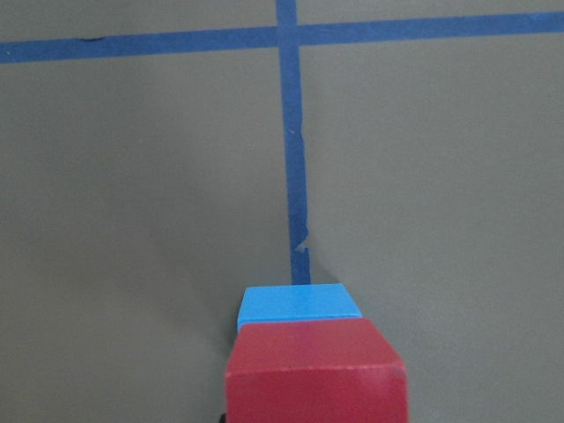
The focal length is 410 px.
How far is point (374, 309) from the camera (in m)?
0.21
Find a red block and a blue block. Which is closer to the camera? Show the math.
Red block: at (315, 370), depth: about 11.3 cm
Blue block: at (286, 303), depth: about 18.1 cm
Comparison: 11.3 < 18.1
Closer to the camera: red block
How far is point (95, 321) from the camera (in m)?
0.21
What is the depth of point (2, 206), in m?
0.20
